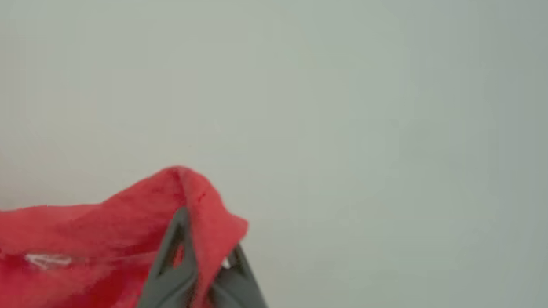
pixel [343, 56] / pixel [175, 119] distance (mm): 108
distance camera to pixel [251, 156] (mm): 251
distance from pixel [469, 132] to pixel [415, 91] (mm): 40
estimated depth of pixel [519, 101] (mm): 250
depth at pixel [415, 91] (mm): 246
